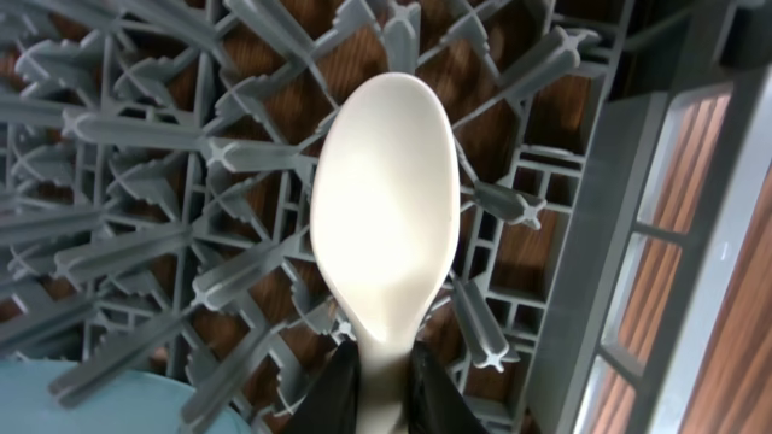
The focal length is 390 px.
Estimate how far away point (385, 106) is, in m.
0.102
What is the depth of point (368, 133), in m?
0.101
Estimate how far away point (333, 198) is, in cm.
9.9
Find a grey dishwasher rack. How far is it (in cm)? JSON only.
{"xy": [146, 134], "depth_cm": 16.7}
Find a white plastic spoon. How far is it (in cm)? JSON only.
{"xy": [386, 205], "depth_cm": 9.8}
